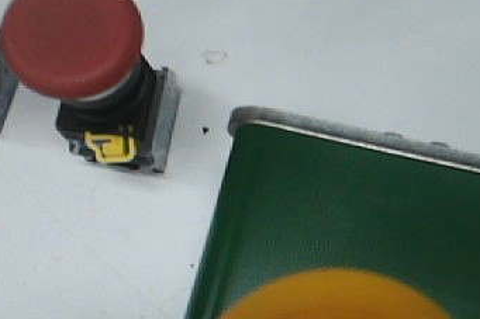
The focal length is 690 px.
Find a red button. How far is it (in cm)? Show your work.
Position in the image: (72, 28)
Opposite edges: (2, 35), (142, 35)
Span in pixels = 142 - 2 = 140 px
True span ≈ 3.7 cm
Distance from the camera = focal length × true span / span in pixels = 690 × 3.7 / 140 = 18.2 cm
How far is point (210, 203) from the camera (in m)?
0.256
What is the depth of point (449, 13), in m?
0.276
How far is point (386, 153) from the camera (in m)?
0.187
